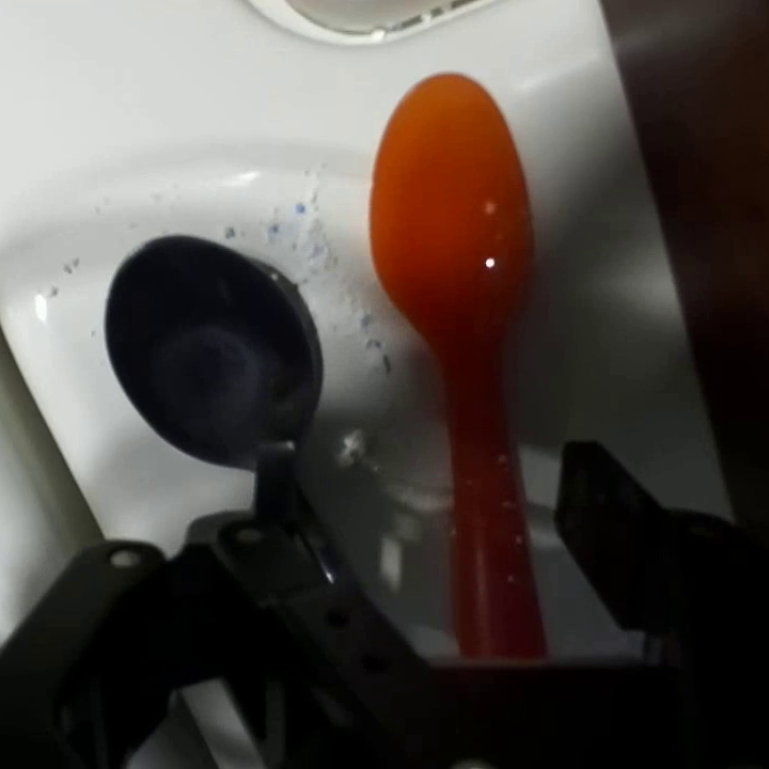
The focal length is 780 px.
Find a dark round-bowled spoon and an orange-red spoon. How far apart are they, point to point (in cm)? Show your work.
Dark round-bowled spoon: pixel (210, 352), depth ~ 15.5 cm
Orange-red spoon: pixel (451, 203), depth ~ 14.9 cm
Gap in the image plane ~ 5.4 cm
Depth gap = 15.5 - 14.9 = 0.6 cm
Total distance = sqrt(gap in the image plane**2 + depth gap**2) = sqrt(5.4**2 + 0.6**2) = 5.4 cm
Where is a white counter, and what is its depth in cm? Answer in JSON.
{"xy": [82, 97], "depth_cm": 16.8}
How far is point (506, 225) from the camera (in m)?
0.151
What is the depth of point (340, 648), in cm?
8.9
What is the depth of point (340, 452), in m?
0.173
